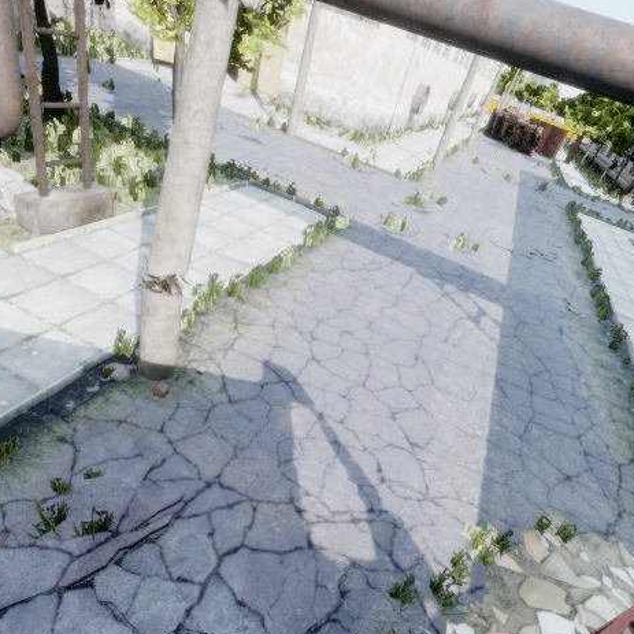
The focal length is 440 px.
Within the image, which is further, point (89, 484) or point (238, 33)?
point (238, 33)

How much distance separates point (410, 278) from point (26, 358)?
8.53m

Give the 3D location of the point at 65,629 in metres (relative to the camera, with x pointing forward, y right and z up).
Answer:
(3.60, -2.10, -2.62)

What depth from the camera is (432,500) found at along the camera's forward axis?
5607 millimetres

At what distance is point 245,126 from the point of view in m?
21.0

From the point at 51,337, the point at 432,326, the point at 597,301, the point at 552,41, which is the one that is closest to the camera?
the point at 552,41

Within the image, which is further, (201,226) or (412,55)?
(412,55)

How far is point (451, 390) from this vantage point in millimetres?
7781

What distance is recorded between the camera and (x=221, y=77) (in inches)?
188

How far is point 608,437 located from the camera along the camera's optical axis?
7.78 meters

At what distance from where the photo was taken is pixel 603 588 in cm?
483

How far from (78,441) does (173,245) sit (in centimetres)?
253

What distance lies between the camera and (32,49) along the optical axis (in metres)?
7.50

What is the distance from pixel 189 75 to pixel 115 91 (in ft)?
60.8

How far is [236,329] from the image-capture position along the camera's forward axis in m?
7.72

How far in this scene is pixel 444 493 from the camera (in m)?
5.75

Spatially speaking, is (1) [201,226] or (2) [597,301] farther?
(2) [597,301]

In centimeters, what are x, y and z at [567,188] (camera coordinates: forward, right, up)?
(3373, 1943, 986)

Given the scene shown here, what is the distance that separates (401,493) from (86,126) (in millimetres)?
8803

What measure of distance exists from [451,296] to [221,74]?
8.13m

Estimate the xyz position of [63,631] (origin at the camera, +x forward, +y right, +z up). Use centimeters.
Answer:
(358, -210, -263)

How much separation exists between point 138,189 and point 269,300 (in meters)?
4.84

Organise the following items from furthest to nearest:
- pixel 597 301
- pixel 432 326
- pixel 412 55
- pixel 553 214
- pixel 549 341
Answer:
pixel 412 55 → pixel 553 214 → pixel 597 301 → pixel 549 341 → pixel 432 326
